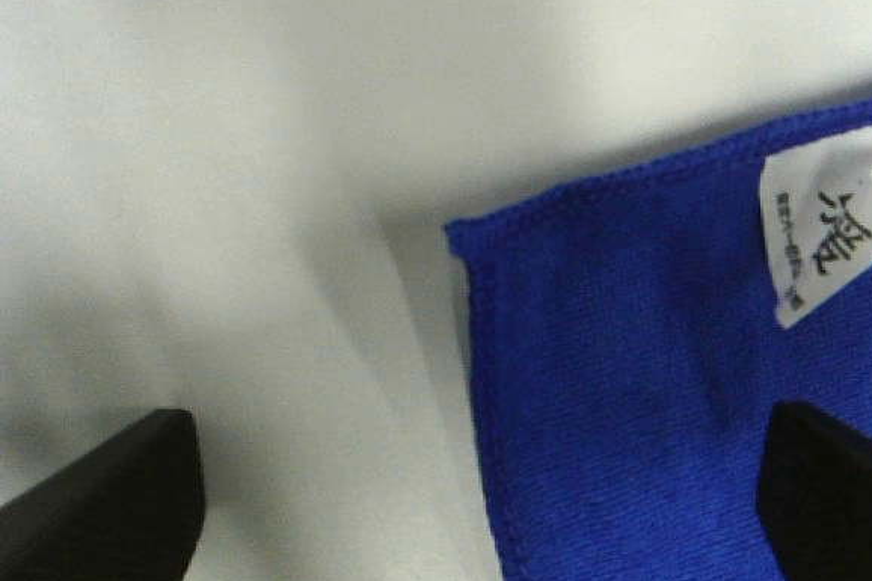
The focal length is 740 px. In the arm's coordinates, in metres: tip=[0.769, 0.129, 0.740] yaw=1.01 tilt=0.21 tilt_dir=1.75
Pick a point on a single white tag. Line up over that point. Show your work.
Single white tag: at (833, 224)
Where the gripper would land: (469, 430)
Offset right in the image ≈ 0.057 m
Offset up in the image ≈ 0.038 m
Image right, in the arm's axes = (cos(yaw), sin(yaw)) = (cos(1.01), sin(1.01)) = (0.532, 0.847)
Image up, in the arm's axes = (-sin(yaw), cos(yaw)) = (-0.847, 0.532)
Move = offset right * image right + offset up * image up = 0.057 * (0.532, 0.847) + 0.038 * (-0.847, 0.532) = (-0.002, 0.068) m
Goal = tip + move = (0.769, 0.129) + (-0.002, 0.068) = (0.767, 0.197) m
Distance to move = sqrt((-0.002)^2 + 0.068^2) = 0.068 m
Lined up before the move (within 0.02 m)? 0.068 >= 0.02, so no
